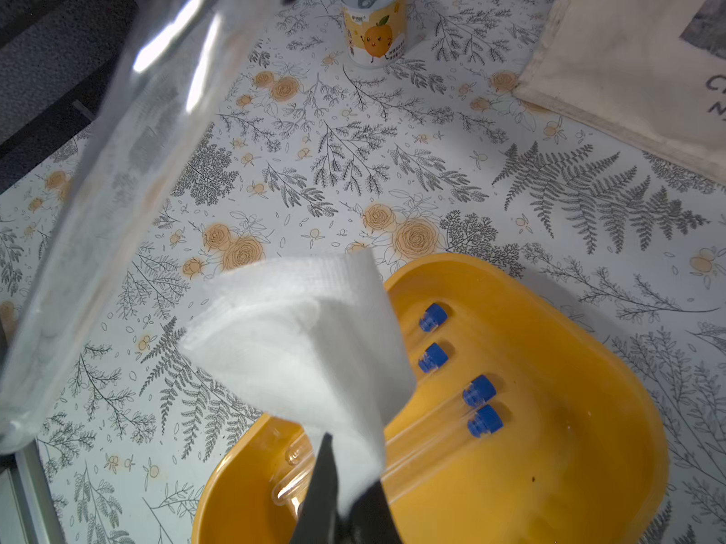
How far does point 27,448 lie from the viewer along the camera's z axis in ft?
0.86

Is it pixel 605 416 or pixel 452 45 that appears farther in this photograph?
pixel 452 45

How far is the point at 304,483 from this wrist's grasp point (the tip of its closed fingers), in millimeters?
164

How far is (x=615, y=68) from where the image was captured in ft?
0.92

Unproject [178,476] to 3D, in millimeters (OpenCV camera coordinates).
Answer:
(-152, 157, 237)

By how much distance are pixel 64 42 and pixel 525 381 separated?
2.254 feet

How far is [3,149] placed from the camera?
1.364ft

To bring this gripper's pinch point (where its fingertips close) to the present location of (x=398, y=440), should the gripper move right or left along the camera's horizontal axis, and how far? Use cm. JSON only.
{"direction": "right", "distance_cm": 3.2}

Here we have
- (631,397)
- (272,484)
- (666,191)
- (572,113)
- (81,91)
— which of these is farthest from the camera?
(81,91)

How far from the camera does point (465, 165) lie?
0.31m

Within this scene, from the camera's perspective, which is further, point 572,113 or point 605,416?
point 572,113

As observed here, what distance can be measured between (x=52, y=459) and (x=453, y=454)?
350 millimetres

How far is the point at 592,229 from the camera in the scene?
27.0cm

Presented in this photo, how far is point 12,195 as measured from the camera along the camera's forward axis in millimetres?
387

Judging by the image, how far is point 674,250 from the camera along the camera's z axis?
256 millimetres

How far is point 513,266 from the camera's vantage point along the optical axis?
0.27 m

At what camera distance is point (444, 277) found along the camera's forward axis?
8.84 inches

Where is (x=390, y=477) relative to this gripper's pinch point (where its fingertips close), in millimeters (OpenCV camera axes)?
(26, 86, 125)

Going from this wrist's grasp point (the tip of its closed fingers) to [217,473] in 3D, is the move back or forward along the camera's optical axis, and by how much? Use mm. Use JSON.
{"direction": "forward", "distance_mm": 78}

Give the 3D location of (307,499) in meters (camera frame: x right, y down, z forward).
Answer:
(-0.013, 0.049, 0.069)

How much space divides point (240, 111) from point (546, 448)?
446mm

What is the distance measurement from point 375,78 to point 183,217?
27.1 centimetres

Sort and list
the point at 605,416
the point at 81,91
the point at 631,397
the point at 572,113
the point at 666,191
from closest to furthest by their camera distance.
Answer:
the point at 631,397, the point at 605,416, the point at 666,191, the point at 572,113, the point at 81,91

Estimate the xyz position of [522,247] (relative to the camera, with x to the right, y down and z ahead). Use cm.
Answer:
(13.5, -2.0, 27.2)

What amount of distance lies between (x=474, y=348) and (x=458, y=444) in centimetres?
6.6

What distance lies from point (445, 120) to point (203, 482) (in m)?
0.39

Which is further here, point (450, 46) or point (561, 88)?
point (450, 46)
